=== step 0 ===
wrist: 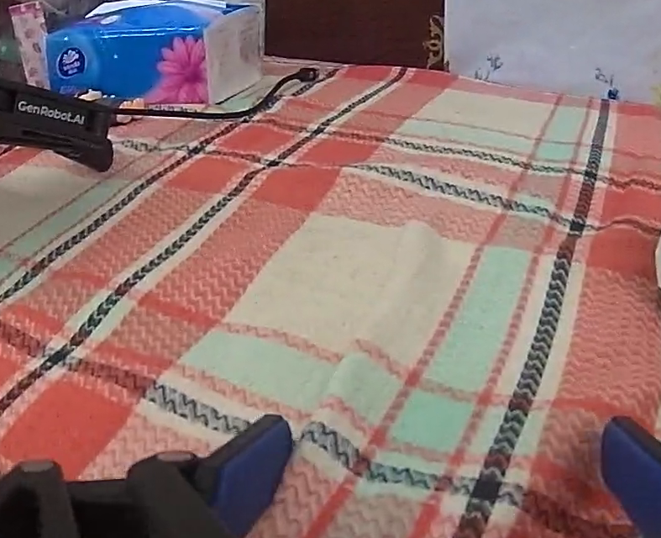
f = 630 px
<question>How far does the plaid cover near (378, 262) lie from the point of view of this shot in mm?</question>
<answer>234 millimeters from the camera.</answer>
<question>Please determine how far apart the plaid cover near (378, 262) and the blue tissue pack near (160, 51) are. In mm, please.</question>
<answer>~239 millimeters</answer>
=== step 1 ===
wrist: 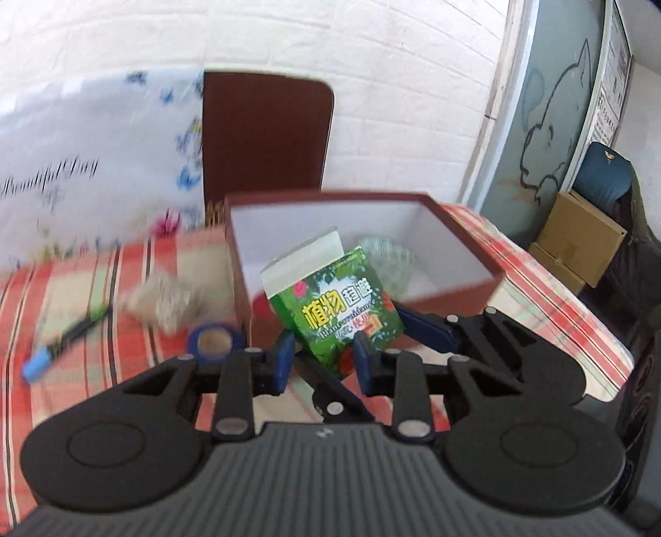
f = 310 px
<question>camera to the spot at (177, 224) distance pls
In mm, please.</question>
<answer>438 millimeters, roughly.</answer>
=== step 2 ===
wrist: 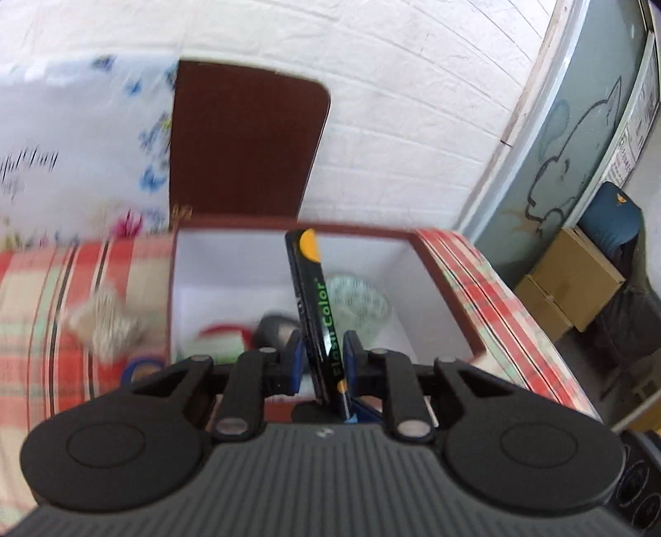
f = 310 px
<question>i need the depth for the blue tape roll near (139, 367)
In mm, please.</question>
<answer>The camera is 240 millimeters from the blue tape roll near (139, 367).</answer>
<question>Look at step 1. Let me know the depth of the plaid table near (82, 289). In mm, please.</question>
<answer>The depth is 306 millimeters.</answer>
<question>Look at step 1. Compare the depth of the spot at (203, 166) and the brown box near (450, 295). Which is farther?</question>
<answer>The spot at (203, 166) is farther.</answer>
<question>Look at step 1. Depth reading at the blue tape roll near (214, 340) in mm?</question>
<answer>Around 285 millimeters.</answer>
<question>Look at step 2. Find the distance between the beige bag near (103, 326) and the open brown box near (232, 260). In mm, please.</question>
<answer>Roughly 156 millimeters in a straight line.</answer>
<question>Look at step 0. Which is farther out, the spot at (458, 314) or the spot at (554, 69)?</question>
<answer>The spot at (554, 69) is deeper.</answer>
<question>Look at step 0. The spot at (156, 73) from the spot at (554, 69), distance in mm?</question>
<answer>~291 millimeters</answer>
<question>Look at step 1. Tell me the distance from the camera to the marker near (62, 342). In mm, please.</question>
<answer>The depth is 234 millimeters.</answer>
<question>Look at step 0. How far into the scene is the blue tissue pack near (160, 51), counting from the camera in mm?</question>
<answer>About 380 millimeters from the camera.</answer>
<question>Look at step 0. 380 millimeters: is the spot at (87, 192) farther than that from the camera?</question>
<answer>No.</answer>
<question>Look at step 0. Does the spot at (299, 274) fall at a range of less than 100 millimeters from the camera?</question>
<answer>No.</answer>
